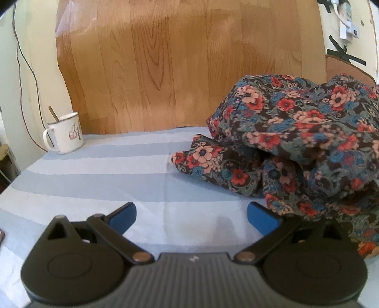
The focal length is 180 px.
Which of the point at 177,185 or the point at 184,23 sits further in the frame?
the point at 184,23

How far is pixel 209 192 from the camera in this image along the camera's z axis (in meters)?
0.23

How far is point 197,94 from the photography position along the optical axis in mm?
462

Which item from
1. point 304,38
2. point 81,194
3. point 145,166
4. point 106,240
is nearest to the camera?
point 106,240

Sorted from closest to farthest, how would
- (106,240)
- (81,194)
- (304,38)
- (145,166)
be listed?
(106,240) → (81,194) → (145,166) → (304,38)

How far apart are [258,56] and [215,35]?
0.437ft

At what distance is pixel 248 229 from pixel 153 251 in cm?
10.2

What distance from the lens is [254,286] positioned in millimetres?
42

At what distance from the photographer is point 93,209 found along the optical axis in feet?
0.67

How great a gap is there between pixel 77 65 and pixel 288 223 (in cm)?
59.7

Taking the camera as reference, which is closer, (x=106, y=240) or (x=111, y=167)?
(x=106, y=240)

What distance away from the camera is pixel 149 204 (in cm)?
21.6

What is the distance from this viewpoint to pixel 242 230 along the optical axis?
0.17m

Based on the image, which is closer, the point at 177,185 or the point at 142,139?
the point at 177,185

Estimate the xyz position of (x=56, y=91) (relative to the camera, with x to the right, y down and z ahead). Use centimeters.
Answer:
(-45.1, -23.3, 42.0)

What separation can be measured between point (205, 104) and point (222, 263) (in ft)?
1.53

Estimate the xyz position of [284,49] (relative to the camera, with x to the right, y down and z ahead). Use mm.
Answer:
(270, -328, 389)

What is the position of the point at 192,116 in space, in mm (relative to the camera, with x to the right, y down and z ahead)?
(1, -126, 495)

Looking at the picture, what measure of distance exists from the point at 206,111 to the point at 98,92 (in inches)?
12.87

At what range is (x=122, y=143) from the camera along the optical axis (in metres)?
0.39

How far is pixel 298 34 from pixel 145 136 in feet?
1.78

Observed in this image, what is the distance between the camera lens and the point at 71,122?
0.34 m

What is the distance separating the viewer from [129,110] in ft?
1.55
